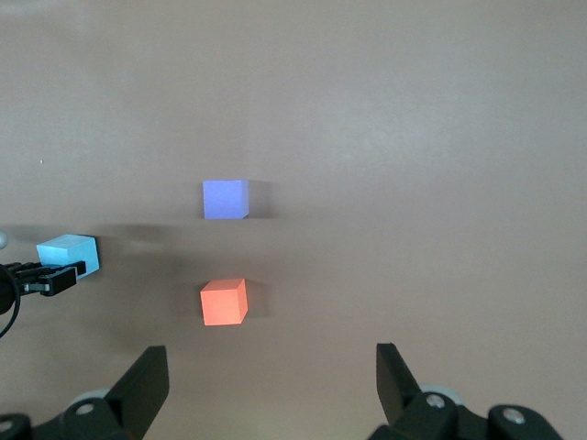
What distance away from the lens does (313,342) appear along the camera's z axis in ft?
2.146

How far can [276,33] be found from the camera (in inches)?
22.34

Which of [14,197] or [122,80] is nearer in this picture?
[122,80]

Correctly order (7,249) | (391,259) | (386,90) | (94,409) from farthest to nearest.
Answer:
(7,249) > (391,259) > (386,90) > (94,409)

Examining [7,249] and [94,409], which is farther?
[7,249]

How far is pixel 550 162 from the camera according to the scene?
574 millimetres

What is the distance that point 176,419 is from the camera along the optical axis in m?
0.702

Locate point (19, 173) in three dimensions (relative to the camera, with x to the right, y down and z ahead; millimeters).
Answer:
(-498, -86, 634)

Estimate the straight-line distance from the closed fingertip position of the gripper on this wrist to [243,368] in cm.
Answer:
56.3

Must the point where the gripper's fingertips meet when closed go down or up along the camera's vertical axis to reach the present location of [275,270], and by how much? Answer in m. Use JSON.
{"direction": "down", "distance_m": 0.029}

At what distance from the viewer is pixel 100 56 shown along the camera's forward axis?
0.591 metres

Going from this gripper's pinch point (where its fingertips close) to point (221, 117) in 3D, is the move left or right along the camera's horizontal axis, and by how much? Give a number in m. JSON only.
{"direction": "left", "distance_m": 0.114}

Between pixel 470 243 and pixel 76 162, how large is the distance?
27.65 inches

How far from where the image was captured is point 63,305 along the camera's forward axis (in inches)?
26.54

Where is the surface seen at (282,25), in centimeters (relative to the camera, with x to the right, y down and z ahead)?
(-2.1, -31.5, 56.5)

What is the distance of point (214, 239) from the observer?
2.078 ft

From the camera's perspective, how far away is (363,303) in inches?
25.01

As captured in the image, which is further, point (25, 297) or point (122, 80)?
point (25, 297)

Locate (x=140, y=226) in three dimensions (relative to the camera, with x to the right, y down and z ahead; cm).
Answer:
(-28.0, 1.0, 63.8)

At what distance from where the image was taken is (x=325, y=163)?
0.598 m

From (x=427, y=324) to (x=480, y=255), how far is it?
6.03 inches

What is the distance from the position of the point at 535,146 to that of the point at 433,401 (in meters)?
0.610

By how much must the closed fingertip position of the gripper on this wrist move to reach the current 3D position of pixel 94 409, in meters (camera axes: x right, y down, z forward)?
(-0.048, -0.005, -0.061)

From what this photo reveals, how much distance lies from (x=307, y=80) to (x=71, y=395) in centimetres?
75.9

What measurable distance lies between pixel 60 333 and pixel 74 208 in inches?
9.93

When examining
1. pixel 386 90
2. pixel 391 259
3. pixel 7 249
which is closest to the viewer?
pixel 386 90

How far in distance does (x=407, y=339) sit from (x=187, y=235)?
44.0 centimetres
